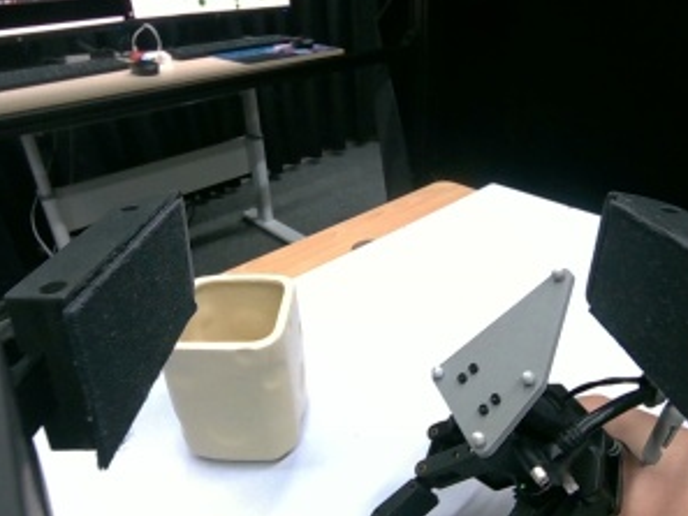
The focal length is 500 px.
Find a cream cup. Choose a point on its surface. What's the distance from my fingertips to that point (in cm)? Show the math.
Where the fingertips would meet: pixel (402, 269), depth ~ 11.2 cm
Cream cup: pixel (239, 369), depth ~ 29.9 cm
Ahead = object depth - fingertip depth = 29.9 - 11.2 = 18.7 cm
Right of the fingertips ~ -7.9 cm
Down from the fingertips ~ 7.1 cm
Straight-line distance = sqrt(ahead**2 + right**2 + down**2) = sqrt(18.7**2 + (-7.9)**2 + 7.1**2) = 21.5 cm
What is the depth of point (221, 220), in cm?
223.4
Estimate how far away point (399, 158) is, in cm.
172.4
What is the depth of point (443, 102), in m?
1.648
